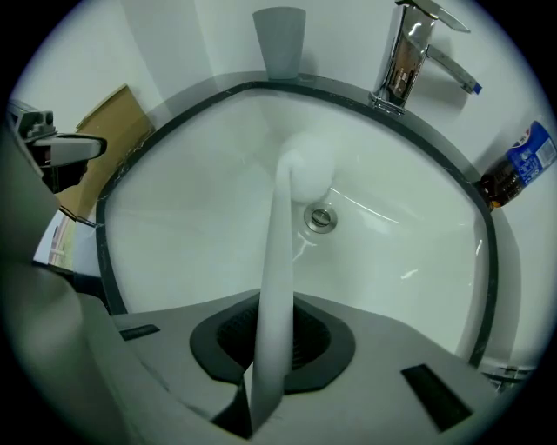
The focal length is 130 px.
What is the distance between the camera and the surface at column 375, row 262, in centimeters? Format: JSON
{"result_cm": 18.3}
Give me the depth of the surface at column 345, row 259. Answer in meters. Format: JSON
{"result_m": 0.187}
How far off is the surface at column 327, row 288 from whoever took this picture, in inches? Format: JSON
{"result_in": 6.8}
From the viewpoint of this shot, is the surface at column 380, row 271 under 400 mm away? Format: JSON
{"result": true}
